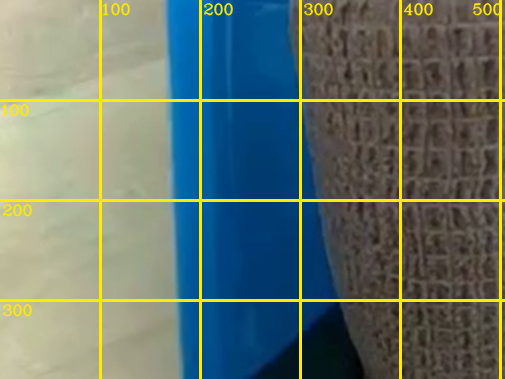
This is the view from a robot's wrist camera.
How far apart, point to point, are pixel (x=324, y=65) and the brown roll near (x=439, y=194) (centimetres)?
1.8 cm.
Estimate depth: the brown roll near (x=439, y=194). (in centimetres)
6.7 cm.
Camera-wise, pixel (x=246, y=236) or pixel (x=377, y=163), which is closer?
Pixel (x=377, y=163).
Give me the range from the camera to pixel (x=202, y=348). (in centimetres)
7.8 cm.
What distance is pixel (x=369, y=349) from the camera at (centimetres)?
7.8 cm.
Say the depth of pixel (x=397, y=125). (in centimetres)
6.6 cm.
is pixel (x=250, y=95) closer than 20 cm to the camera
Yep.
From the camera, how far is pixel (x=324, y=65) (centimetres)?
6.8 cm.
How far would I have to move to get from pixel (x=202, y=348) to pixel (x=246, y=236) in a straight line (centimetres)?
5.3 cm.
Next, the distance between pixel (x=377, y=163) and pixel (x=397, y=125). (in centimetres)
0.5 cm.
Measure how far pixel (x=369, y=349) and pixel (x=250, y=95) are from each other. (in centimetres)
6.3 cm.
